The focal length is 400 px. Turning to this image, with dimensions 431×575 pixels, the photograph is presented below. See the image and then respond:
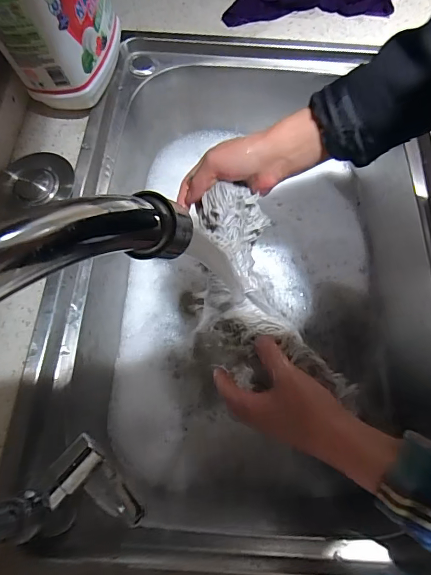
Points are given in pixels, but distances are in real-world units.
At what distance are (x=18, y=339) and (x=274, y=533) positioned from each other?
10.90 inches

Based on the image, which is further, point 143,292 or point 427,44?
point 143,292

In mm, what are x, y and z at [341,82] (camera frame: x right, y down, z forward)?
(117, -190, 349)

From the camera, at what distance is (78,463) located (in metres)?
0.309

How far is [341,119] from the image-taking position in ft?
1.126

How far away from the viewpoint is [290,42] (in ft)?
1.654

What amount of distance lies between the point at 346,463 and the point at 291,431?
0.045 m

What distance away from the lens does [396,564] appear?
0.339 meters

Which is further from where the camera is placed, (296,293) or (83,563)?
(296,293)

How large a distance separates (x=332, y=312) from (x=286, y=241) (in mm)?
117

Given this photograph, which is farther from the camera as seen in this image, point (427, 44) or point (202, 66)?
point (202, 66)

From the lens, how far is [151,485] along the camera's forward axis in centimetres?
46.8

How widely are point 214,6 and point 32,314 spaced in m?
0.484

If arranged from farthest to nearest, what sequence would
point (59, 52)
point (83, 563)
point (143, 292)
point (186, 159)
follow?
point (186, 159) → point (143, 292) → point (59, 52) → point (83, 563)

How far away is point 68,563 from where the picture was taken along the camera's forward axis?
33.2cm

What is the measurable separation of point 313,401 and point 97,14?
444 millimetres

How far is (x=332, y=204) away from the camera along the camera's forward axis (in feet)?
2.002

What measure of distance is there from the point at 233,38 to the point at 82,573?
588 millimetres

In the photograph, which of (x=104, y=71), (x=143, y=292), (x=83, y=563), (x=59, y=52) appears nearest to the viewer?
(x=83, y=563)

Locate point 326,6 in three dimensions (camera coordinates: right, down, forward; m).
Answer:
(0.162, -0.410, 0.534)

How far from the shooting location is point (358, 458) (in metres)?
0.309

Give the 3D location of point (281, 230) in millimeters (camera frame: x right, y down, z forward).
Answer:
(99, -88, 591)

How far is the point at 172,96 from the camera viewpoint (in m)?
0.545
